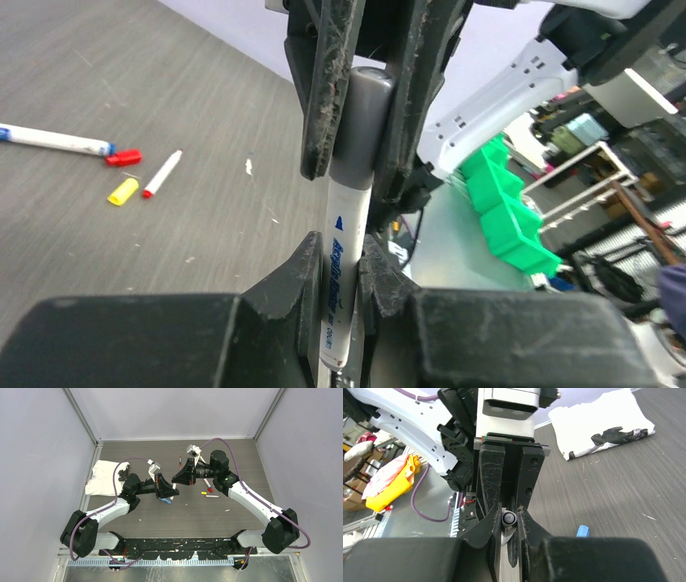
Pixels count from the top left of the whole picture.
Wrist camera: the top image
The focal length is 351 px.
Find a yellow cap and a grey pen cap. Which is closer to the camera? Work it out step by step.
Yellow cap: at (123, 191), depth ≈ 34.9 cm
Grey pen cap: at (357, 129), depth ≈ 8.4 cm
Compare the depths: 8.4 < 34.9
Answer: grey pen cap
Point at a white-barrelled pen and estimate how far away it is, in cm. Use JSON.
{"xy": [344, 258], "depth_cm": 10.9}
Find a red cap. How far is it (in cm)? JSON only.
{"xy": [123, 155], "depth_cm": 36.8}
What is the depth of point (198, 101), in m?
0.506
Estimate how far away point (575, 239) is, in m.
3.295
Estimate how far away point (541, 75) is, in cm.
38.8
